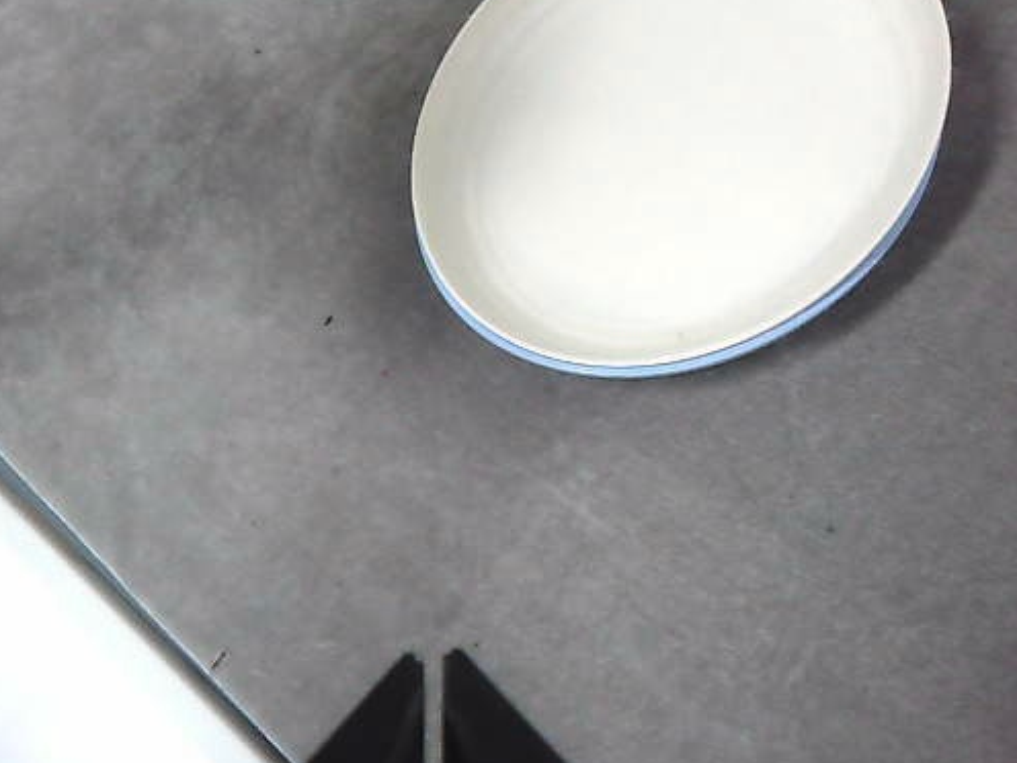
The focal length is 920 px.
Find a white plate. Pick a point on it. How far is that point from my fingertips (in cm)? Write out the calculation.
Where the fingertips would meet: pixel (436, 682), depth ≈ 12.3 cm
White plate: pixel (665, 161), depth ≈ 37.4 cm
Ahead = object depth - fingertip depth = 37.4 - 12.3 = 25.1 cm
Right of the fingertips ≈ 9.4 cm
Down from the fingertips ≈ -15.1 cm
Straight-line distance = √(ahead² + right² + down²) = √(25.1² + 9.4² + (-15.1)²) = 30.8 cm
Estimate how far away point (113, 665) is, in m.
0.403
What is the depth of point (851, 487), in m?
0.312
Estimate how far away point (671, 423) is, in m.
0.345
